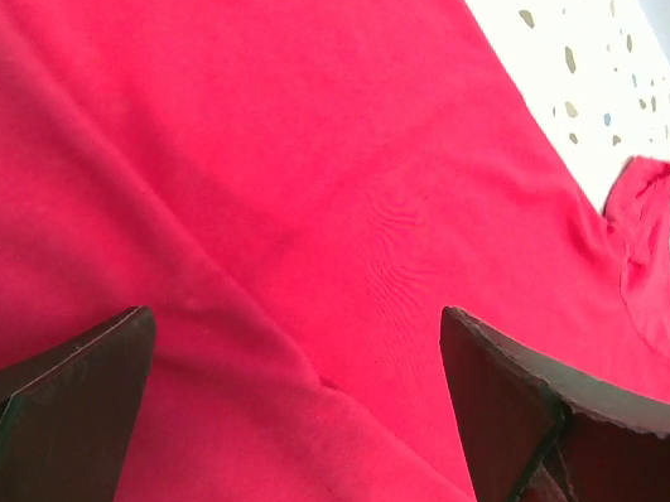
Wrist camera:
**Question:** What distance is the point at (658, 240) from the camera at? Answer in a sentence.
**Answer:** Its depth is about 0.44 m.

**Question:** Estimate the distance from the camera to the point at (179, 241). Tell me briefly.
**Answer:** About 0.15 m.

**Question:** Which one is less deep in the scene, the point at (526, 299) or the point at (472, 339)? Answer in a sentence.
**Answer:** The point at (472, 339) is in front.

**Question:** closer to camera: the point at (99, 67) or the point at (268, 120)? Answer in a sentence.
**Answer:** Pretty sure it's the point at (99, 67).

**Question:** At what distance from the camera does the point at (244, 5) appear? Tell me briefly.
**Answer:** Approximately 0.18 m.

